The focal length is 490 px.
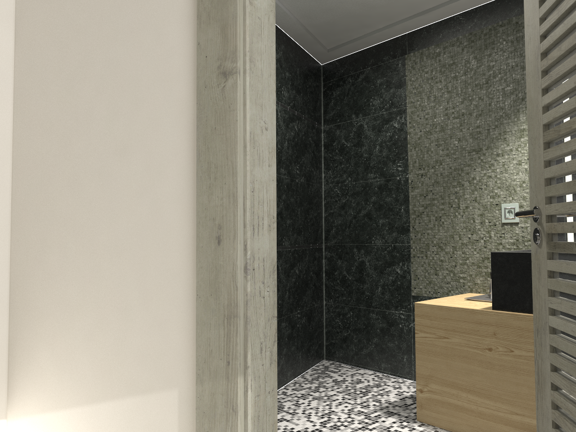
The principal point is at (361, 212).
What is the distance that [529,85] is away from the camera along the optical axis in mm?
1901

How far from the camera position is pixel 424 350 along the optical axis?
3018 mm

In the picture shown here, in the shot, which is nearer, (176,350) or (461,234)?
(176,350)

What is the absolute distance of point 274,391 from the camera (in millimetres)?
1368

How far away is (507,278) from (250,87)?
1891mm

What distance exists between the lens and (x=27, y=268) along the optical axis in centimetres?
170

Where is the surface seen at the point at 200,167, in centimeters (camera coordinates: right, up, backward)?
(-44, 12, -133)

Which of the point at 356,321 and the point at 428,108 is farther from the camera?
the point at 356,321

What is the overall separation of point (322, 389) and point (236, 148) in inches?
112

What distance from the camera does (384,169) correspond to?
4140 mm

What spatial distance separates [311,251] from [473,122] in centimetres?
180

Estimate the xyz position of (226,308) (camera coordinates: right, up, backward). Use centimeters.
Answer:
(-35, -25, -127)

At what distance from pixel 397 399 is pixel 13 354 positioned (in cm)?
242

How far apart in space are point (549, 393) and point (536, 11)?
1.39 m

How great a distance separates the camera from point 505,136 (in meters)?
3.37

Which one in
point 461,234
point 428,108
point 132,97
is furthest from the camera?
point 428,108

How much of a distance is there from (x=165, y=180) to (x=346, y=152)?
3.12m

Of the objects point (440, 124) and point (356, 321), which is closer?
point (440, 124)

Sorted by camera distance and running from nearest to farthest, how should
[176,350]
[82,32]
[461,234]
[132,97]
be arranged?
1. [176,350]
2. [132,97]
3. [82,32]
4. [461,234]

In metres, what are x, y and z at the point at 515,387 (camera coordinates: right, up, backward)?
(0.81, -0.93, -2.60)

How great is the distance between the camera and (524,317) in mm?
2580

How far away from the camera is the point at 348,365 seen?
4361mm

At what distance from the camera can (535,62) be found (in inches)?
72.5
